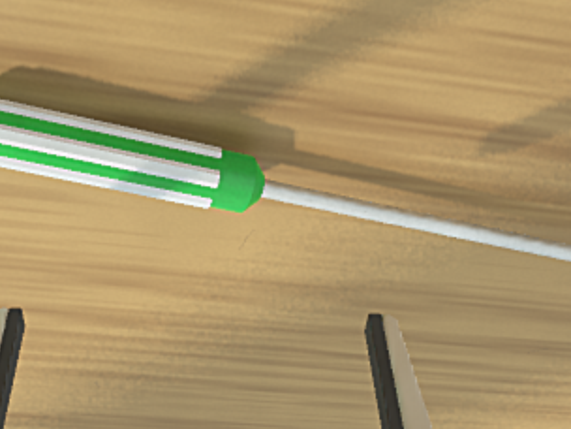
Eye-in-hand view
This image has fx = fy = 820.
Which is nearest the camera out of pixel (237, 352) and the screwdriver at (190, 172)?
It's the screwdriver at (190, 172).
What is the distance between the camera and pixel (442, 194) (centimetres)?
Depth: 17.7 cm.
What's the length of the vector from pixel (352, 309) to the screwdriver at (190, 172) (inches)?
About 2.7 in apart.
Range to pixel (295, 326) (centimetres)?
Somewhere near 20.3 cm.
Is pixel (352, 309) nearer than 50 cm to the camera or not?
yes
